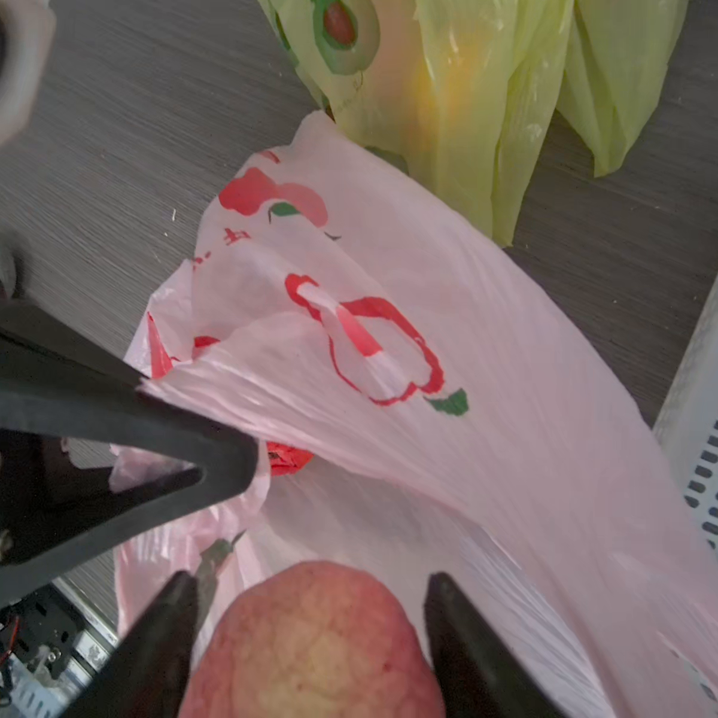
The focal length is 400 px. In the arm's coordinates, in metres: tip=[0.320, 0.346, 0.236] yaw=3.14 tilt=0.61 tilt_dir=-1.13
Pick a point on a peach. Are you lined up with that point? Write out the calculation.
Peach: at (316, 647)
Spot straight below the gripper: (325, 591)
Gap right in the image: about 0.004 m
Gap up in the image: about 0.000 m
Image right, in the arm's axes = (cos(yaw), sin(yaw)) = (cos(3.14), sin(3.14)) = (-1.000, 0.002)
Image up, in the arm's axes = (-sin(yaw), cos(yaw)) = (-0.002, -1.000)
Move = gap right * image right + gap up * image up = 0.004 * (-1.000, 0.002) + 0.000 * (-0.002, -1.000) = (-0.004, 0.000) m
Goal = tip + move = (0.320, 0.346) + (-0.004, 0.000) = (0.316, 0.346) m
Length of the move = sqrt((-0.004)^2 + 0.000^2) = 0.004 m
Lined up (within 0.02 m)? 0.004 < 0.02, so yes
